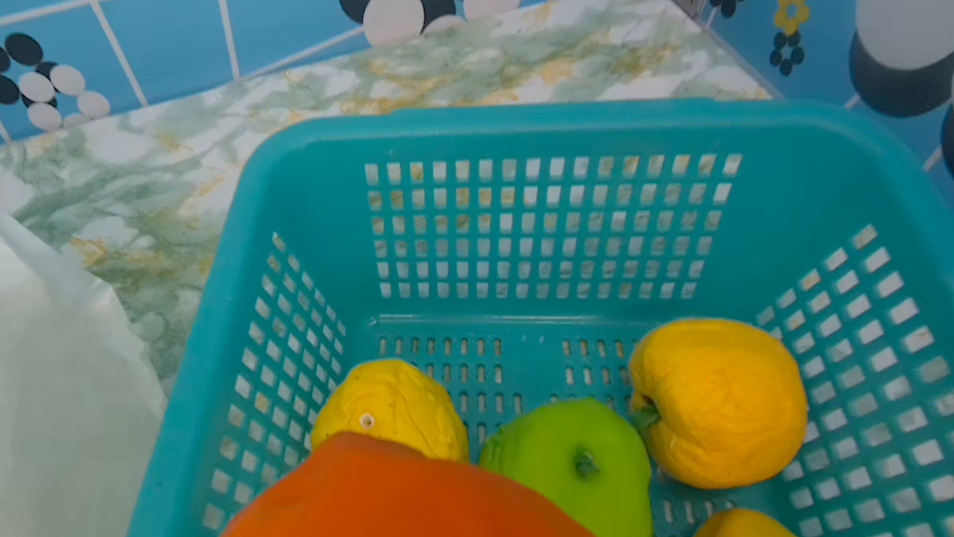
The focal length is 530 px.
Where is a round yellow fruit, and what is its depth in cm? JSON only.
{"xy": [386, 403], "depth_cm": 20.3}
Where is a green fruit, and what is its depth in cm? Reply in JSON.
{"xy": [567, 449], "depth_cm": 18.4}
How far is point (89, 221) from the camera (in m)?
0.368
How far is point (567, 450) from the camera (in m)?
0.184
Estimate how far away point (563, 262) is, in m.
0.272
